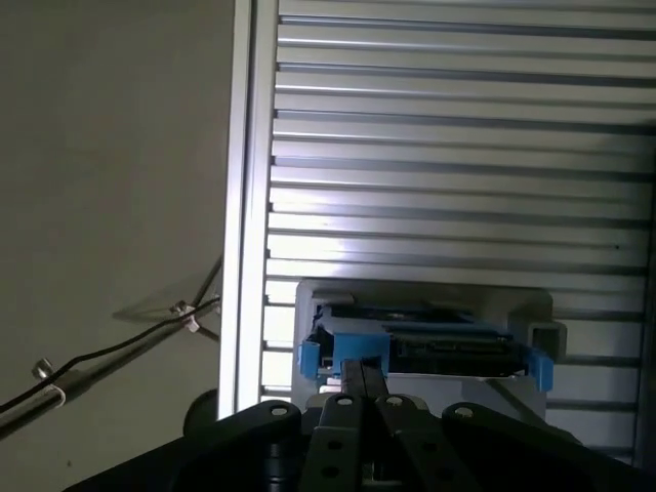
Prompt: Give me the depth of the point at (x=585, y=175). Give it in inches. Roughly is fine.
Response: 13 inches

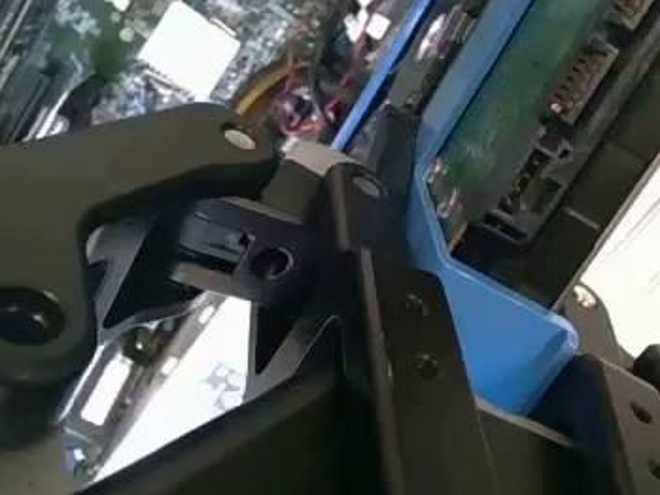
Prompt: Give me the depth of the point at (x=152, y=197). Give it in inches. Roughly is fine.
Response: 4 inches

